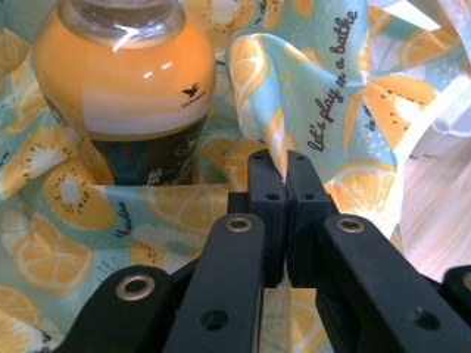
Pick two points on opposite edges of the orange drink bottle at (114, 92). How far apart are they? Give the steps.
Actual size ≈ 5.3 cm
Opposite edges: (43, 92), (212, 92)
Size in pixels = 212 - 43 = 169 px
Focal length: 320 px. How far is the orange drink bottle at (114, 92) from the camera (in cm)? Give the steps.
Depth = focal length · actual size / size in pixels = 320 · 5.3 / 169 = 10.0 cm
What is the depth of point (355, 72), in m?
0.112
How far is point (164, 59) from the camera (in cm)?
9.7
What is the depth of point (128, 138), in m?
0.106
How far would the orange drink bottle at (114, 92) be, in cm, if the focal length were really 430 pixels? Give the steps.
Depth = focal length · actual size / size in pixels = 430 · 5.3 / 169 = 13.5 cm
